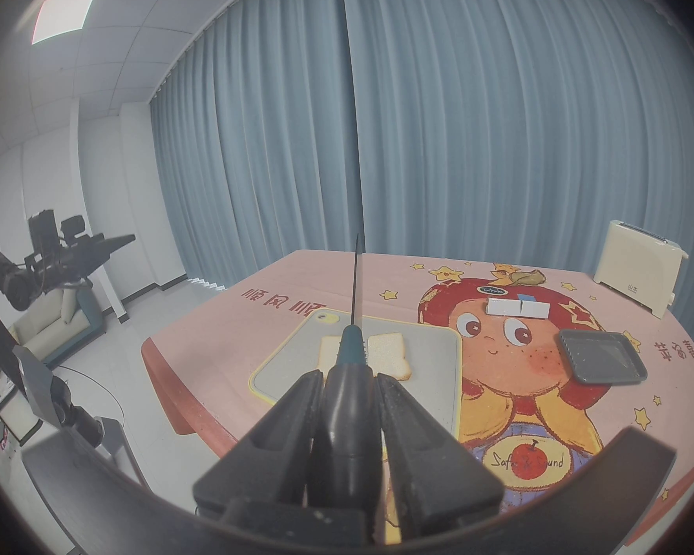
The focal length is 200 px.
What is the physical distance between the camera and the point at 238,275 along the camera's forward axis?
6.555 feet

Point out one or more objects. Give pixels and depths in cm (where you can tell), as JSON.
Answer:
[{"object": "dark rectangular plate", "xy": [603, 356]}, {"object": "knife", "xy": [357, 282]}, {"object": "bread", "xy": [386, 354], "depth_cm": 25.4}]

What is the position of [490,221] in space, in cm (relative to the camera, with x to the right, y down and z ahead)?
(69.4, -26.7, 83.8)

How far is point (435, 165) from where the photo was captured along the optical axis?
864mm

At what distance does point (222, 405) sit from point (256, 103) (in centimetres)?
169.3

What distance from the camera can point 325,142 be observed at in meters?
1.009

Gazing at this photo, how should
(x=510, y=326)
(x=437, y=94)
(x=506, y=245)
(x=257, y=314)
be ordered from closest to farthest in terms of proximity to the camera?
(x=510, y=326) → (x=257, y=314) → (x=437, y=94) → (x=506, y=245)

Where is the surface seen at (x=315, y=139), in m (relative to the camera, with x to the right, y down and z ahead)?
(-0.185, -0.779, 1.011)

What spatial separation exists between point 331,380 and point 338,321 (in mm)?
276

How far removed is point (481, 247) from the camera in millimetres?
909

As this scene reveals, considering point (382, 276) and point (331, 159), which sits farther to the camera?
point (331, 159)

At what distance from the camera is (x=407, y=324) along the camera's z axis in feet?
1.048

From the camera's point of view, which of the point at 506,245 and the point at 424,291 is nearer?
the point at 424,291

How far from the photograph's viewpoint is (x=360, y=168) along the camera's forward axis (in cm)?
95.4

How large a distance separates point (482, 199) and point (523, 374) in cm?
90.3

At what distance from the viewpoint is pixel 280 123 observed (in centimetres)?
107.9

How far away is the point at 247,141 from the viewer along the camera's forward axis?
1.240 m

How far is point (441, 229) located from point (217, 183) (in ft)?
6.124
